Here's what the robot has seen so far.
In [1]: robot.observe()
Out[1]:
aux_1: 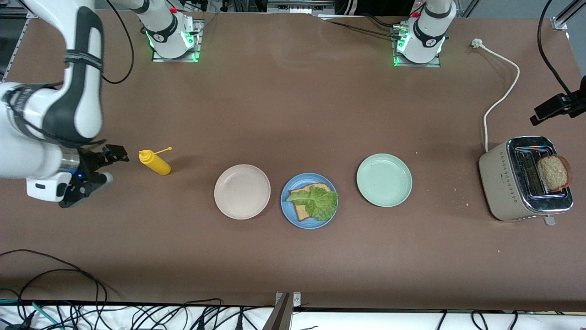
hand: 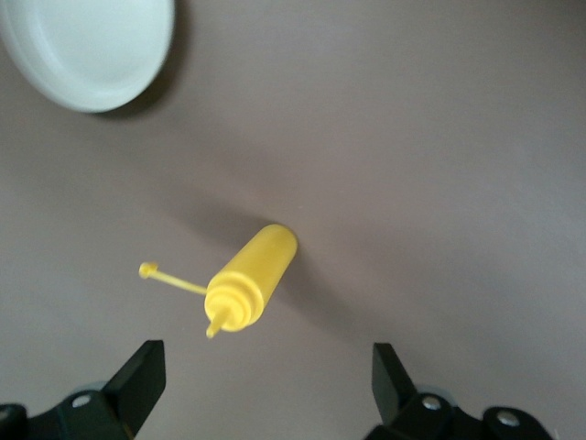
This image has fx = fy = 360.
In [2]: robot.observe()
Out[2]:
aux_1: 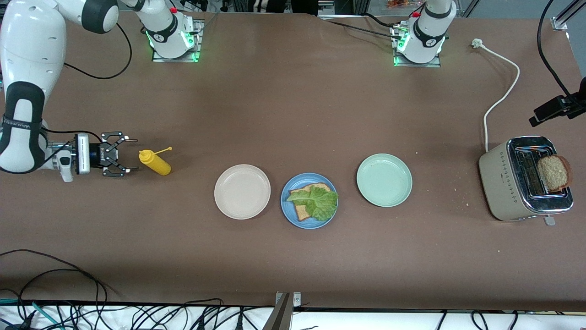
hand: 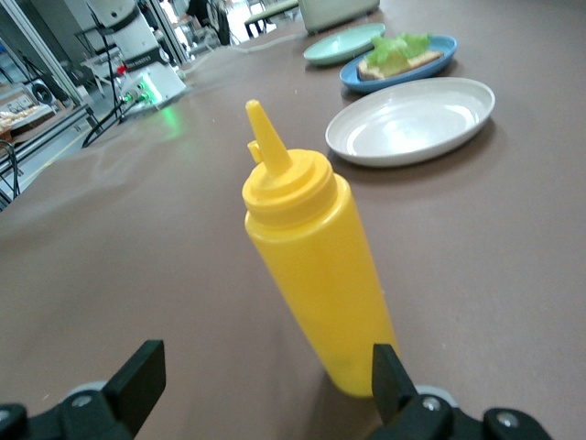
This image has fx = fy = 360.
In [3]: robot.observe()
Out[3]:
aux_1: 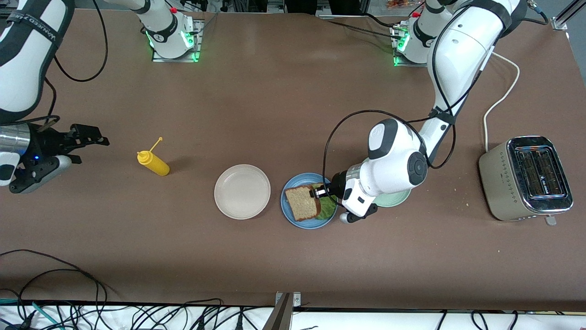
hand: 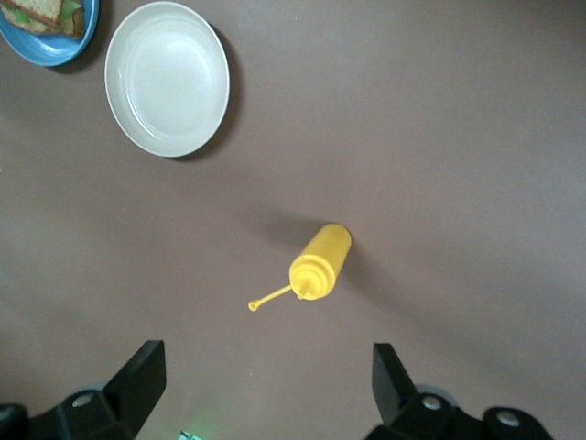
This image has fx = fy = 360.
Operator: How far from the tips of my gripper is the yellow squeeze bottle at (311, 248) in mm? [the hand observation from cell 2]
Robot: 61 millimetres
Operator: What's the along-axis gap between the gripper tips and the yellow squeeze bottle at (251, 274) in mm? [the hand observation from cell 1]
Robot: 111 millimetres
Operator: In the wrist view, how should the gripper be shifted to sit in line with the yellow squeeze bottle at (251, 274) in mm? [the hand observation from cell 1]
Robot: 22 millimetres left, then 6 millimetres up
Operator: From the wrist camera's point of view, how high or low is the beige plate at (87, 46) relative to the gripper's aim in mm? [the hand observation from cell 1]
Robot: 225 millimetres up
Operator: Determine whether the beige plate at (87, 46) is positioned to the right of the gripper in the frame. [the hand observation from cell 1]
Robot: no
